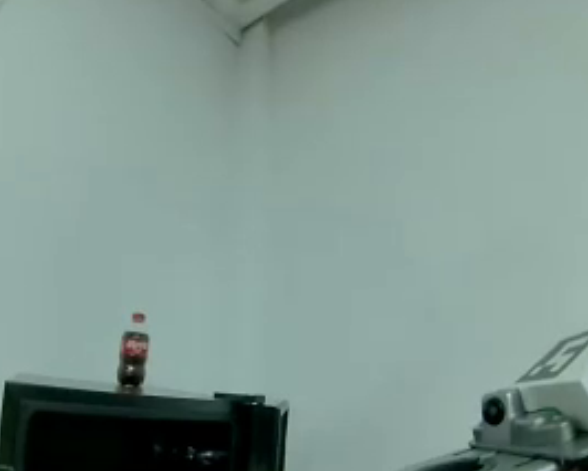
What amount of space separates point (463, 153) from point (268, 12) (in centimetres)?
123.5

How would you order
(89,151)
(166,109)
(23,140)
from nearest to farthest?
(23,140) → (89,151) → (166,109)

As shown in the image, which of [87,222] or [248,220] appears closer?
[87,222]

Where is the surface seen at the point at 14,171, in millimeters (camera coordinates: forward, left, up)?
(635, 635, 188)

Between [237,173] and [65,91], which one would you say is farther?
[237,173]

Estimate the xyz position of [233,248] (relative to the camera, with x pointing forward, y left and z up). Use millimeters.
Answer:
(1124, 203, -41)

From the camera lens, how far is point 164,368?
86.2 cm

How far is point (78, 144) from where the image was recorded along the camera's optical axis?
79.7cm

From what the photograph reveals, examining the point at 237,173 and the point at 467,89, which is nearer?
the point at 467,89

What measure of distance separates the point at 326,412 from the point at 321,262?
41.2 centimetres

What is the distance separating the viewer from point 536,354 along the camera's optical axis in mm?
620

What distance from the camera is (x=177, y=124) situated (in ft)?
3.723

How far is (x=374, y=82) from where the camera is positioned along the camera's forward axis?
113.6cm

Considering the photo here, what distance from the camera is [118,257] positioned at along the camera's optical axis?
2.709ft

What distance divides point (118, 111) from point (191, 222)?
41.5cm

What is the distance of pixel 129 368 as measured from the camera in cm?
58.1

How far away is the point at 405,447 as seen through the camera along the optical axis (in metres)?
0.650

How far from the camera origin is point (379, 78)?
1138 mm

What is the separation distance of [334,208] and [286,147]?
0.340 metres

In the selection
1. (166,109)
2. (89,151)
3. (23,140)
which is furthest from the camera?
(166,109)

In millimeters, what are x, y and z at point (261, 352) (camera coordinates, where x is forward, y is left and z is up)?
(922, 87, -336)

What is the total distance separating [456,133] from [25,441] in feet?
3.729

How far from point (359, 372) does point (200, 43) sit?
1391 millimetres
